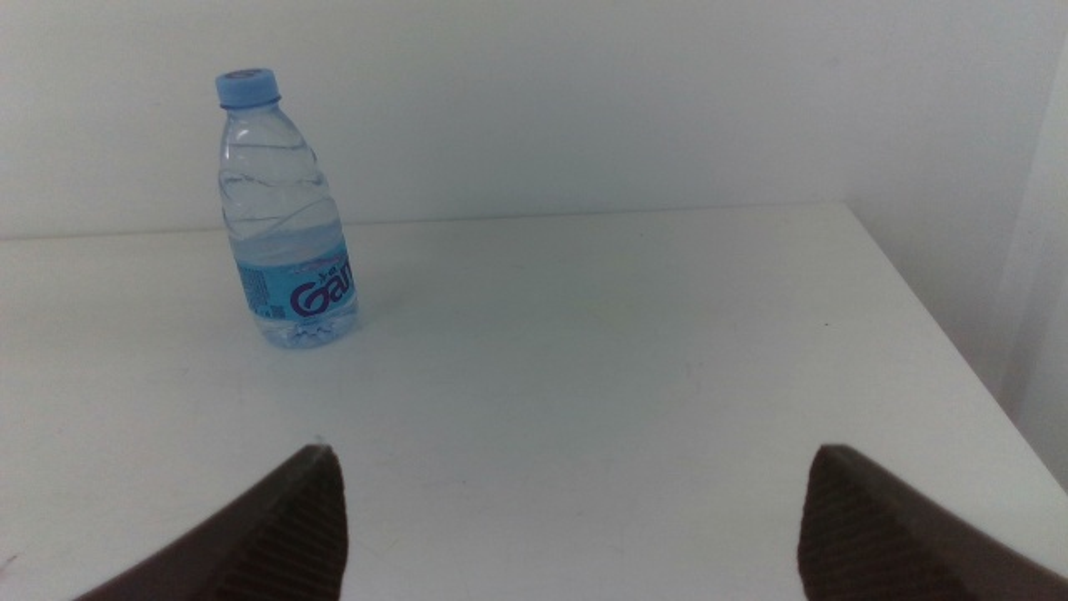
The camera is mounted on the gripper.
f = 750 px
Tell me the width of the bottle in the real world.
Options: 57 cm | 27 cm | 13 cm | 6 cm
6 cm
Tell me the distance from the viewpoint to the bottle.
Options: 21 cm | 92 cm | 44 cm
44 cm
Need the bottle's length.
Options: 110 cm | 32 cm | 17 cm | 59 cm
17 cm
